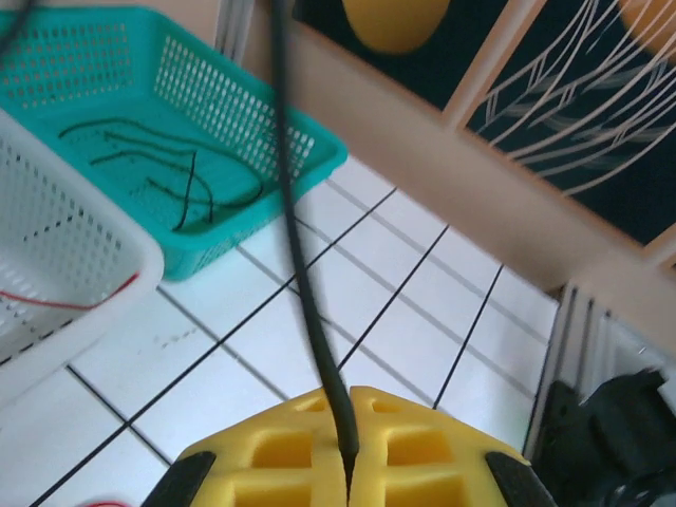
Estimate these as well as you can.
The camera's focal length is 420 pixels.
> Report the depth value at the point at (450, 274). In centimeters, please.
57.6cm
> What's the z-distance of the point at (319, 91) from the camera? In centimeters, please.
74.0cm
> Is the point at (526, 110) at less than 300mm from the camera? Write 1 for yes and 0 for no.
0
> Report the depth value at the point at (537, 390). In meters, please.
0.496m
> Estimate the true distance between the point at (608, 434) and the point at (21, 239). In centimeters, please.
53.2cm
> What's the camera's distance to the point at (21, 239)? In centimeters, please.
36.2cm
